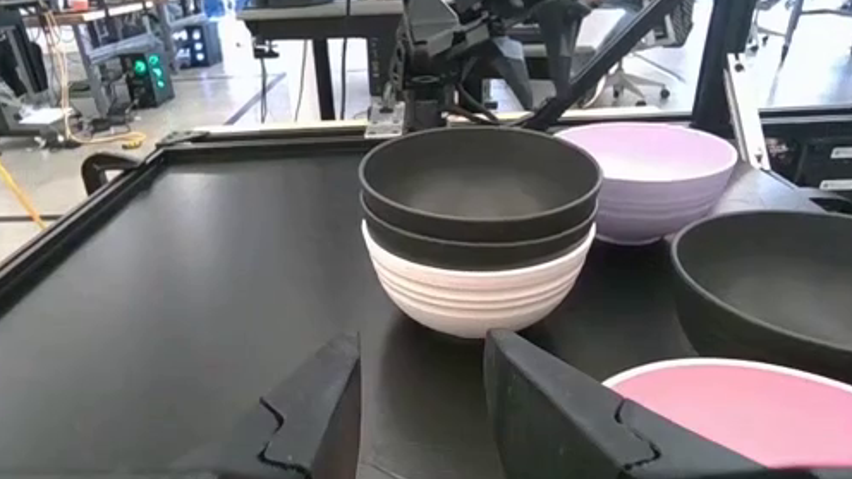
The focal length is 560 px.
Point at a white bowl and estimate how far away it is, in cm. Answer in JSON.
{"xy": [473, 282], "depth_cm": 30.6}
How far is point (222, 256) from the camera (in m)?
0.508
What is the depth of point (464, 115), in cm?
76.4
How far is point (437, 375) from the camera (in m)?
0.347
